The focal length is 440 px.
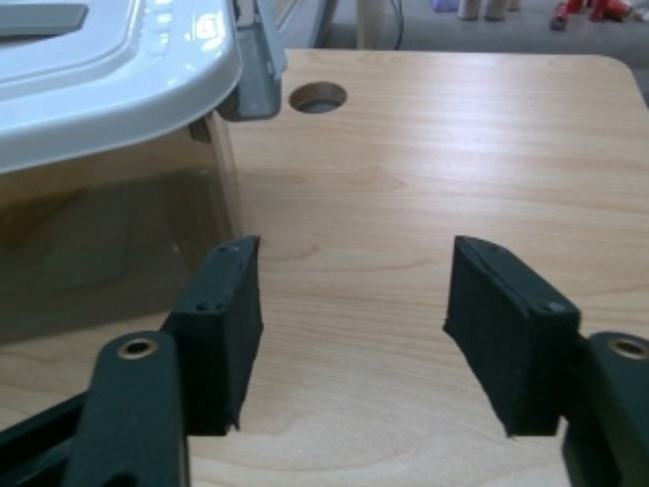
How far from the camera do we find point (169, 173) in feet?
1.049

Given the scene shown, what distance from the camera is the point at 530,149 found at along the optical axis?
12.14 inches

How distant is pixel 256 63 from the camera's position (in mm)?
208

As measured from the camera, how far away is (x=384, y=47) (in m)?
1.647

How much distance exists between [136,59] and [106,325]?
143mm

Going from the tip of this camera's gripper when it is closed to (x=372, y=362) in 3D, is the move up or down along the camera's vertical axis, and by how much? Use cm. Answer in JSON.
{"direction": "down", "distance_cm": 5.1}

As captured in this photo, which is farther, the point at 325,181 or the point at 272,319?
the point at 325,181

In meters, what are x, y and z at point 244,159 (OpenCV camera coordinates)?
(-0.059, -0.062, 0.325)

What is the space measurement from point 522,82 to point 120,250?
0.333 meters

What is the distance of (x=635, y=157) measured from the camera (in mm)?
295

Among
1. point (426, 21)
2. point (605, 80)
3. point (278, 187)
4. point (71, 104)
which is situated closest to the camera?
point (71, 104)

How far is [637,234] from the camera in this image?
0.828 ft

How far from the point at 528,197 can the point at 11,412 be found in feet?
1.010

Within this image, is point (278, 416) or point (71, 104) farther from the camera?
point (278, 416)

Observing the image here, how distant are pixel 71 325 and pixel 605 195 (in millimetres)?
323

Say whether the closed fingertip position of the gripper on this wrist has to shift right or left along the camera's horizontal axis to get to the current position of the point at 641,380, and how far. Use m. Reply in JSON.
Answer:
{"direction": "right", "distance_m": 0.035}

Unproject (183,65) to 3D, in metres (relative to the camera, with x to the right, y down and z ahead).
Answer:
(-0.053, -0.066, 0.163)

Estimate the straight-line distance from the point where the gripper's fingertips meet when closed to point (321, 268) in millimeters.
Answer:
141

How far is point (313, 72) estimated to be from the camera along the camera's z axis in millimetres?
399

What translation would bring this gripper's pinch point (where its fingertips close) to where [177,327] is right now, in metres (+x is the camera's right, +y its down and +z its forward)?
(-0.032, 0.007, -0.040)

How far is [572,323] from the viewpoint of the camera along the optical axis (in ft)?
0.225

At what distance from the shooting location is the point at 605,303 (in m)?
0.225

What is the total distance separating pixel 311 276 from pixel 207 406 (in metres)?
0.176

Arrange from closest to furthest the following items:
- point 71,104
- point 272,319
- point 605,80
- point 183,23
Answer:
point 71,104 → point 183,23 → point 272,319 → point 605,80

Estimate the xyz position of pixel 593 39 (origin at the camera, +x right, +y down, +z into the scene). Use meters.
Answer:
(1.053, -0.799, 1.727)

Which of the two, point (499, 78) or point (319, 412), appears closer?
point (319, 412)

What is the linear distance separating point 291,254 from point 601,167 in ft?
0.696
